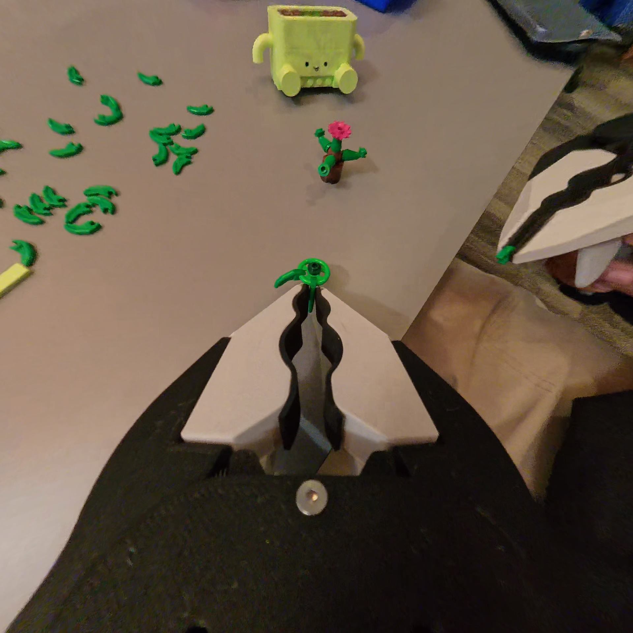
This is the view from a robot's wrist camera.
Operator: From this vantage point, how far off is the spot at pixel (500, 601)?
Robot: About 3.9 cm
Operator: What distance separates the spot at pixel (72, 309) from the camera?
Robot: About 15.0 cm
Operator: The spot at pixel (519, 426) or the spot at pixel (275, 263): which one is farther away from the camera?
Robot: The spot at pixel (519, 426)
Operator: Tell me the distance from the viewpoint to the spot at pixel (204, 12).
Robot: About 25.4 cm
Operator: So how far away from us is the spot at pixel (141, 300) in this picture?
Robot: About 15.7 cm
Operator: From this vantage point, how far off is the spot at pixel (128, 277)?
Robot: About 16.0 cm
